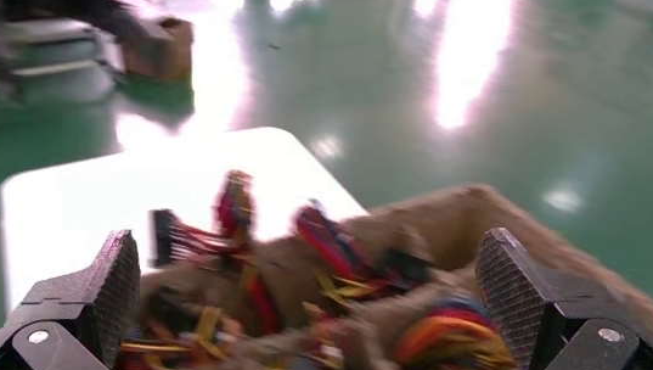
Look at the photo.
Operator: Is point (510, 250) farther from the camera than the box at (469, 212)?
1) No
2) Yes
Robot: 1
